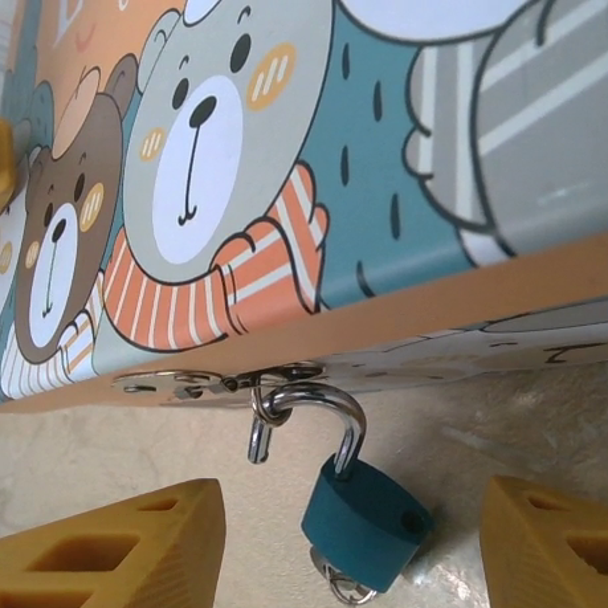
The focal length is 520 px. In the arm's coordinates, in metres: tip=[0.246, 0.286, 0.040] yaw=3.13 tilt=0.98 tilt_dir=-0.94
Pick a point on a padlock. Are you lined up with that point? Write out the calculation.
Padlock: at (366, 523)
Spot straight below the gripper: (395, 498)
Offset right in the image: about -0.002 m
Offset up in the image: about -0.005 m
Image right, in the arm's axes = (cos(yaw), sin(yaw)) = (cos(3.13), sin(3.13)) = (-1.000, 0.012)
Image up, in the arm's axes = (-sin(yaw), cos(yaw)) = (-0.012, -1.000)
Move = offset right * image right + offset up * image up = -0.002 * (-1.000, 0.012) + (-0.005) * (-0.012, -1.000) = (0.002, 0.005) m
New position = tip + move = (0.246, 0.286) + (0.002, 0.005) = (0.248, 0.291) m
Length of the move = sqrt(0.002^2 + 0.005^2) = 0.005 m
Lined up (within 0.02 m)? 0.005 < 0.02, so yes
